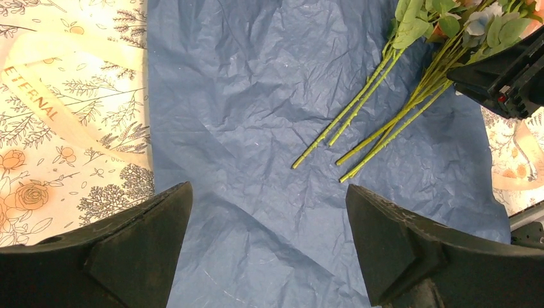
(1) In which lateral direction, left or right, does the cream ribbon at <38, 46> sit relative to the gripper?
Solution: left
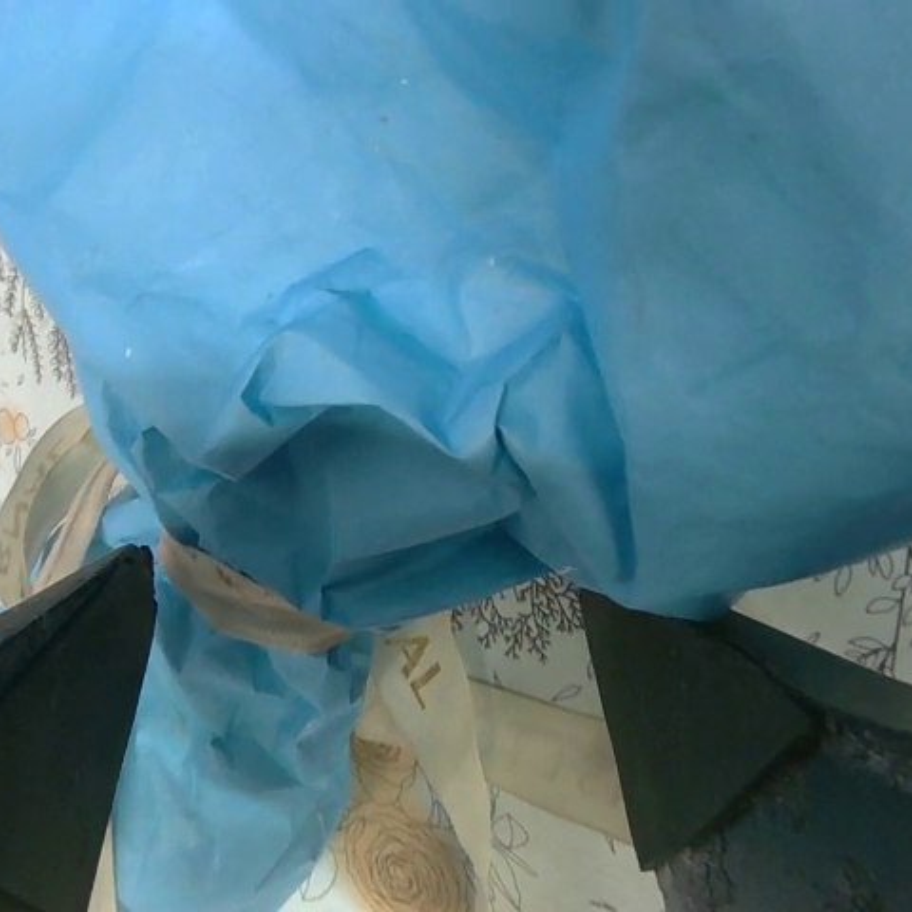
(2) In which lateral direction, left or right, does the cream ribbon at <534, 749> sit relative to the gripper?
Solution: right
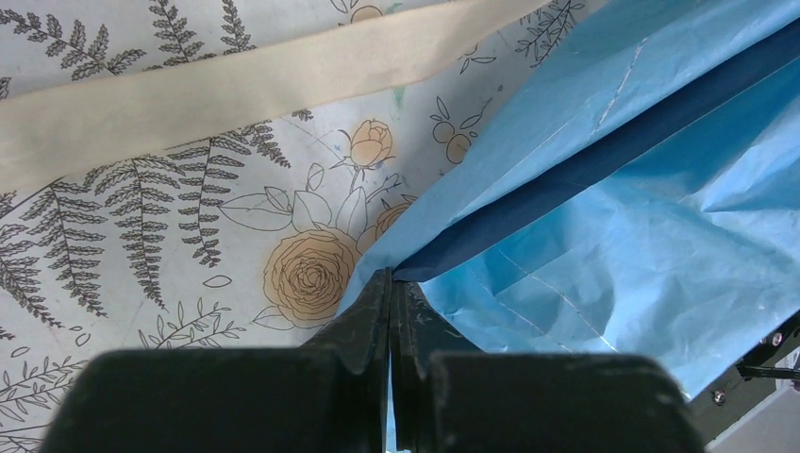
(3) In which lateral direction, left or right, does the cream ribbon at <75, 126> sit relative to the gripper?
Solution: left
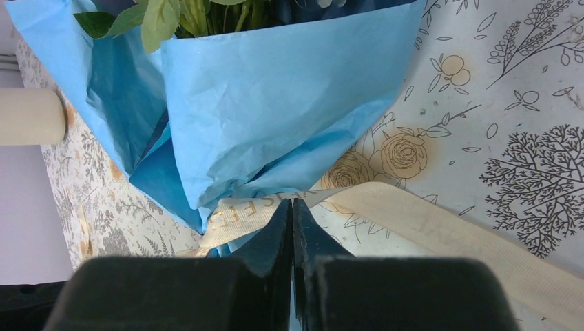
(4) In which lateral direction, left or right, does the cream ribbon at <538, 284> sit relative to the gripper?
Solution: right
